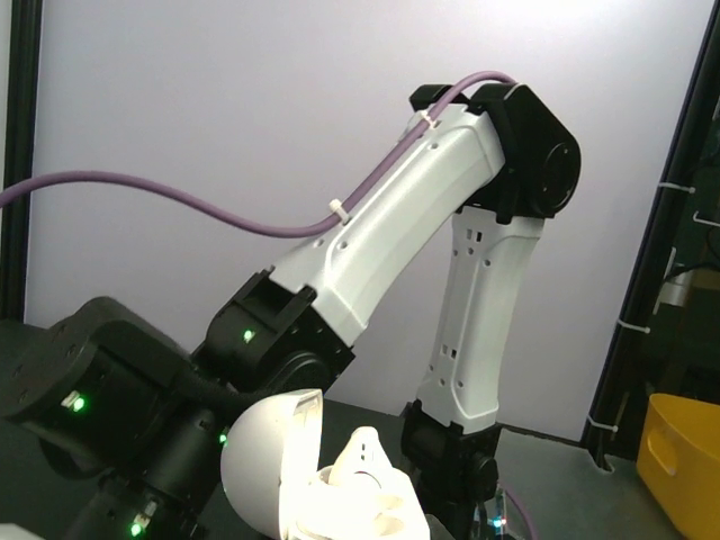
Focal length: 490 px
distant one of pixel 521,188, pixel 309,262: Pixel 521,188
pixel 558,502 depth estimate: 611 mm
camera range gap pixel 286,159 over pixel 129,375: 538 mm
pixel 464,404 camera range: 420 mm
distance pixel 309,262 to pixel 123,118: 658 mm
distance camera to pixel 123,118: 798 mm
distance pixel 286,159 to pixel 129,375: 584 mm
